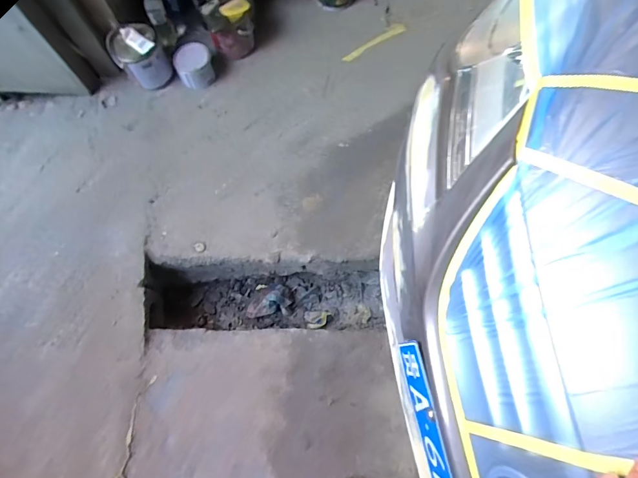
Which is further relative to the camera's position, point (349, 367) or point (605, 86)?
point (349, 367)

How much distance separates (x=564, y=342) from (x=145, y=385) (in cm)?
109.8

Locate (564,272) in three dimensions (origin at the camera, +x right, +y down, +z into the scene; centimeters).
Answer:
(25.6, 3.5, 41.6)

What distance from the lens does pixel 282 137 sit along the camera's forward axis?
1.466 m

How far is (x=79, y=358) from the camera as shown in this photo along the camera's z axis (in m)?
1.186

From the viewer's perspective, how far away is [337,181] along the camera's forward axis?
1.395 meters

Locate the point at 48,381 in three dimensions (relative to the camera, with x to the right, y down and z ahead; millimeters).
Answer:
(-772, 407, 1141)

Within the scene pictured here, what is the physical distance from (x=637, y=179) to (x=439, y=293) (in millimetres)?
269

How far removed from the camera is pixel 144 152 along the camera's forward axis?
150.3cm

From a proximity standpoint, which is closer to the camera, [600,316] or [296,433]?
[600,316]

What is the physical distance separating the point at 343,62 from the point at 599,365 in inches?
57.29

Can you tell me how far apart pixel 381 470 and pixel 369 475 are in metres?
0.035

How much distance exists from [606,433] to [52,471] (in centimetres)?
132.1

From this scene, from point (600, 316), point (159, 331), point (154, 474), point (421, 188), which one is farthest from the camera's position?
point (159, 331)

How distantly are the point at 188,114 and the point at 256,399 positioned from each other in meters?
1.041

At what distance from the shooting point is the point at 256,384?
1144mm

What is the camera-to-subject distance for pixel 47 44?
4.477 ft

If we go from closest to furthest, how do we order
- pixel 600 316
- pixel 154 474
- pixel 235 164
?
1. pixel 600 316
2. pixel 154 474
3. pixel 235 164

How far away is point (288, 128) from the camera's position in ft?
4.852

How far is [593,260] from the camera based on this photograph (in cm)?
40.0

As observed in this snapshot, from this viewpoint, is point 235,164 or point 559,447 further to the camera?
point 235,164

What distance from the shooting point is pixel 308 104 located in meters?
1.514

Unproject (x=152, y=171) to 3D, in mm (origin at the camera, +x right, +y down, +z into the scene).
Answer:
(-584, -236, 1397)
